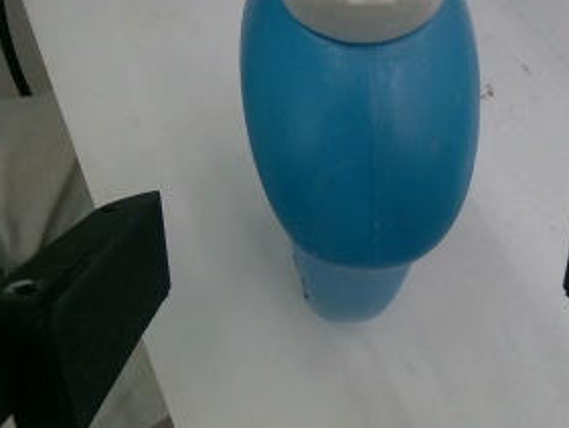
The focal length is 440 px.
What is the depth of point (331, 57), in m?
0.080
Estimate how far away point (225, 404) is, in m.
0.214
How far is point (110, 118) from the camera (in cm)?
27.6
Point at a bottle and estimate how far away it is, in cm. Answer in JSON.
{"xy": [359, 55], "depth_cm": 7.9}
